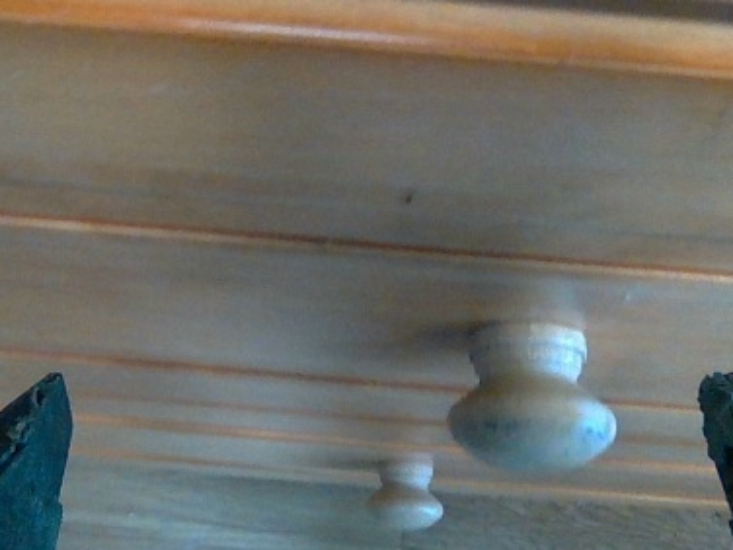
Question: The round knob at x=529, y=420: how wide?
Answer: ~1.9 cm

Question: Report the depth value at the round knob at x=529, y=420.
Answer: ~10.8 cm

